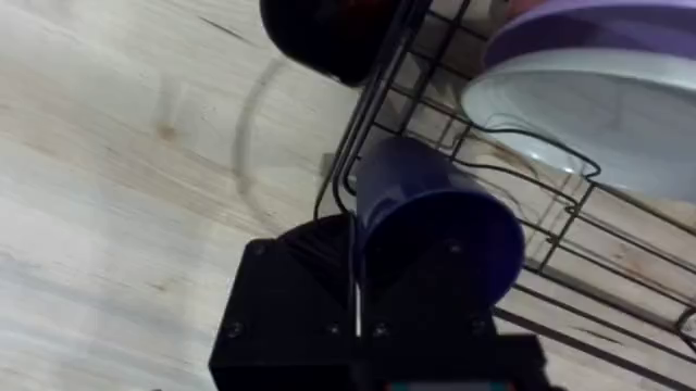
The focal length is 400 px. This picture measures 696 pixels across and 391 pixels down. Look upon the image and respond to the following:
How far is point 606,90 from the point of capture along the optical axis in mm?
201

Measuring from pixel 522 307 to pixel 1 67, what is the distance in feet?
1.45

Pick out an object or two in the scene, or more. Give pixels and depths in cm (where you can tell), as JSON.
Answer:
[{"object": "dark navy-purple cup", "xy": [436, 222]}, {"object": "plates", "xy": [575, 92], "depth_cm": 21.5}, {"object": "dark utensil holder", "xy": [321, 39]}]

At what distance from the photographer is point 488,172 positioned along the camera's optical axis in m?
0.31

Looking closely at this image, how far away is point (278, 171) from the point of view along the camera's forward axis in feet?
1.00

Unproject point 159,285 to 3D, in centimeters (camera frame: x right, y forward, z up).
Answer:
(-15.9, 32.6, -7.8)

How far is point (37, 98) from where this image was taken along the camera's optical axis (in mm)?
280

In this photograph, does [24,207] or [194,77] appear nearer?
[194,77]

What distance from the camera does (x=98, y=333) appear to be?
33.7 cm

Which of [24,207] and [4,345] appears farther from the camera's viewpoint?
[4,345]

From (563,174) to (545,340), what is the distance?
0.518ft

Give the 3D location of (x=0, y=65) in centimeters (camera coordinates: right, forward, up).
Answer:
(-24.2, 27.3, 8.6)

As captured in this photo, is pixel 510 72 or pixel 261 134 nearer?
pixel 510 72

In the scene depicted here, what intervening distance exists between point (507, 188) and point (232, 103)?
22.1 cm

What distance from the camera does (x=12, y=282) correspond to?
319mm

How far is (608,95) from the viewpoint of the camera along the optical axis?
204 mm

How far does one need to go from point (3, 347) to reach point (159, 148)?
8.95 inches

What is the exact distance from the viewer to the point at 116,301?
0.33m
